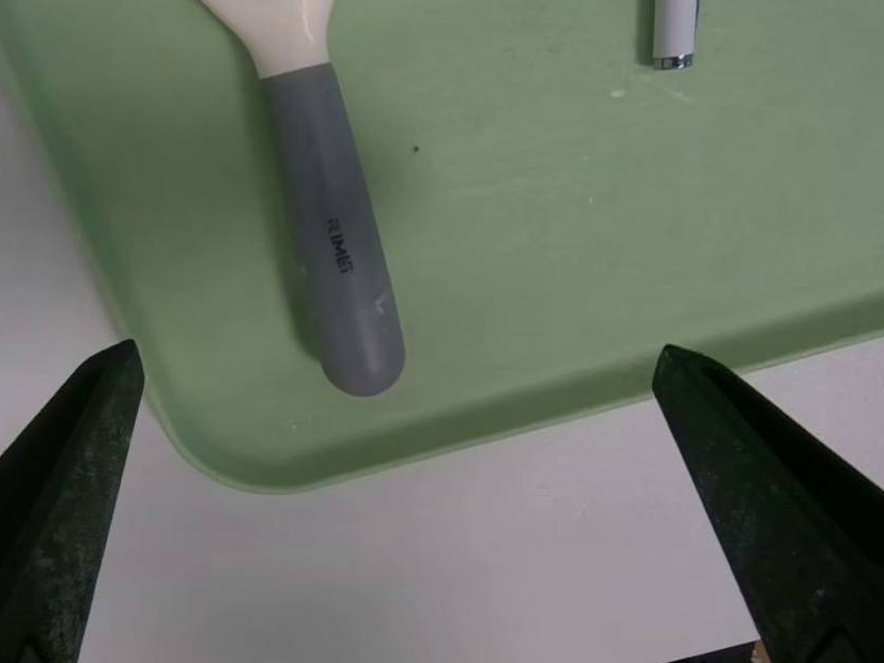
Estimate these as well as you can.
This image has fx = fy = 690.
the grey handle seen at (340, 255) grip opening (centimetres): 2.0
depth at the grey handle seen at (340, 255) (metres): 0.167
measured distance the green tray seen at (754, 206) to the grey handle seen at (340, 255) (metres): 0.120
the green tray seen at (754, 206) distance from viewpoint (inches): 7.5
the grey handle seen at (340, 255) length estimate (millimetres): 81
